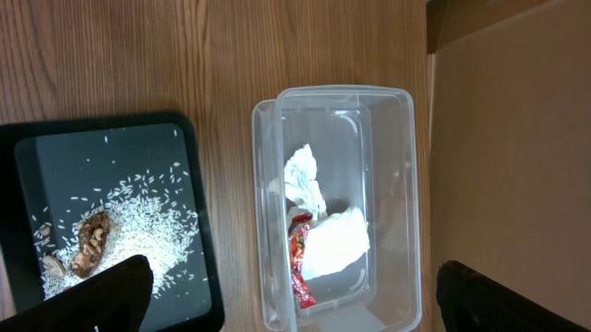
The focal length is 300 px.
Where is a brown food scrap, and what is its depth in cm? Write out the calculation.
Position in the image: (93, 233)
Endpoints: (81, 277), (99, 213)
Apparent span = sqrt((99 - 81)^2 + (277 - 213)^2) = 66 px
Physical span ≈ 7.0 cm
Distance from the camera = focal length * physical span / apparent span = 300 * 7.0 / 66 = 31.8 cm
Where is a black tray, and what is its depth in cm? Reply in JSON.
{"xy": [144, 143], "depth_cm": 35.2}
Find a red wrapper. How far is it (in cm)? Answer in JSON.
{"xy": [302, 220], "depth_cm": 37.9}
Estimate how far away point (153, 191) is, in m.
0.358
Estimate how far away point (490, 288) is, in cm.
7.3
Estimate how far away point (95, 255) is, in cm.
32.0
